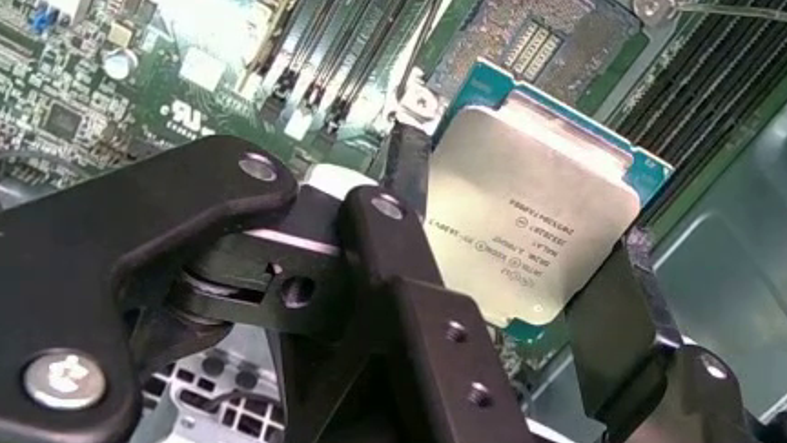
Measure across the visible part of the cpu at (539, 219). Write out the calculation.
True span: about 4.2 cm
Edge pixels: (429, 155), (603, 257)
Span in pixels = sqrt((603 - 429)^2 + (257 - 155)^2) = 202 px
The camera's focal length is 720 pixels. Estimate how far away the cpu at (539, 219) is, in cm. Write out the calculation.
Distance from the camera = focal length * true span / span in pixels = 720 * 4.2 / 202 = 15.0 cm
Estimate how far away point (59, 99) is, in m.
0.259
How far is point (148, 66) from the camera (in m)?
0.254
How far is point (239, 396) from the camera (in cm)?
32.8
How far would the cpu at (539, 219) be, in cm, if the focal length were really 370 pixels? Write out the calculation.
Distance from the camera = focal length * true span / span in pixels = 370 * 4.2 / 202 = 7.7 cm
